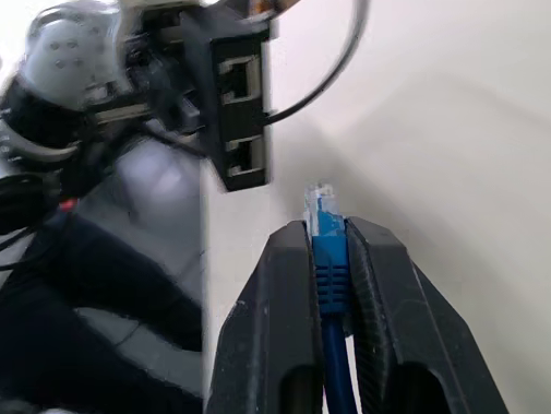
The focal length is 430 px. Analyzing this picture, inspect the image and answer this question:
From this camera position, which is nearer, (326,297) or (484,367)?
(484,367)

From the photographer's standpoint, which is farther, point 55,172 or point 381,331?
point 55,172

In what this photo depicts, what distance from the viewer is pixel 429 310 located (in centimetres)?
6.6

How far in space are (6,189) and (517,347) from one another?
0.319m

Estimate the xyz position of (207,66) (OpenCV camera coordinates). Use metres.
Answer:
(-0.022, -0.046, 0.140)

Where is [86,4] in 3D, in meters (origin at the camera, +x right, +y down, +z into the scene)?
(-0.122, -0.131, 0.275)

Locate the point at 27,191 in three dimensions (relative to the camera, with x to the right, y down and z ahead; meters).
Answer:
(-0.178, -0.011, 0.309)

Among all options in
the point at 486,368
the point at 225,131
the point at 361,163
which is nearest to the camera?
the point at 486,368

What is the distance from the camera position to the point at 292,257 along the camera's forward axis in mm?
75

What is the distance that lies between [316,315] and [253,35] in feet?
0.324

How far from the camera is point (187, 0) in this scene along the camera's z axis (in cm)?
21.2

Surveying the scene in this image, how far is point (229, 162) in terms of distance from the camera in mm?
157

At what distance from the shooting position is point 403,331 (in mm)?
62

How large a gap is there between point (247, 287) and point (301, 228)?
0.020 meters

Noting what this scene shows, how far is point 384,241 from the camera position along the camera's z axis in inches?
3.12

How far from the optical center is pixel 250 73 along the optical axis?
0.460 feet

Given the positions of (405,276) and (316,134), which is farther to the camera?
(316,134)

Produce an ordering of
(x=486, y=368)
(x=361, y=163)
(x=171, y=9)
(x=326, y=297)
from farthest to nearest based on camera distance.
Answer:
(x=361, y=163), (x=171, y=9), (x=326, y=297), (x=486, y=368)

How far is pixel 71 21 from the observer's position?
0.266 metres

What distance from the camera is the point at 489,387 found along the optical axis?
0.059m

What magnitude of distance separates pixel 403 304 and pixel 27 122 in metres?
0.305

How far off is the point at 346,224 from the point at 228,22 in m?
0.091

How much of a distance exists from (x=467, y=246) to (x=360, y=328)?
0.516 ft
